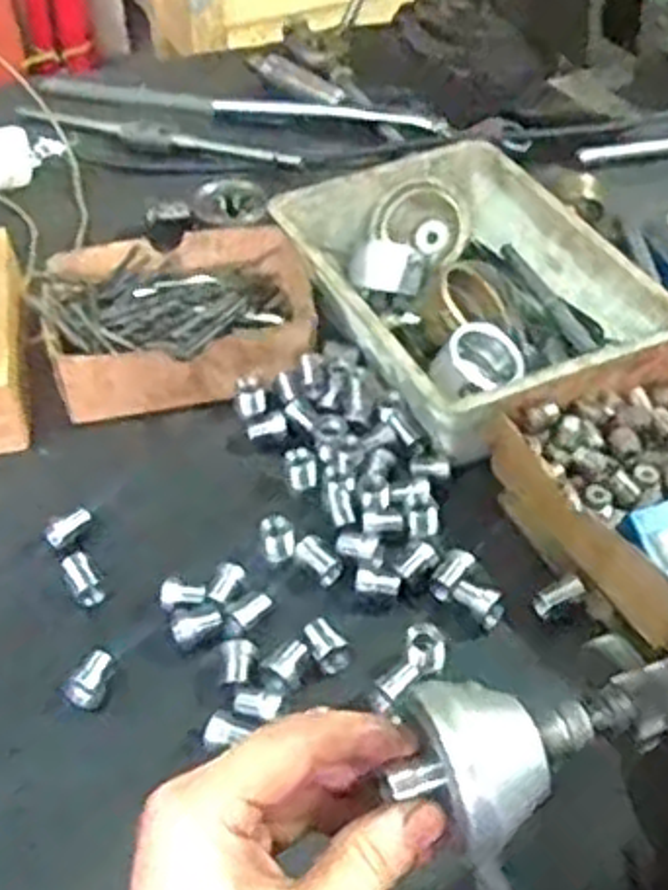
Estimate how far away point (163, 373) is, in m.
0.705
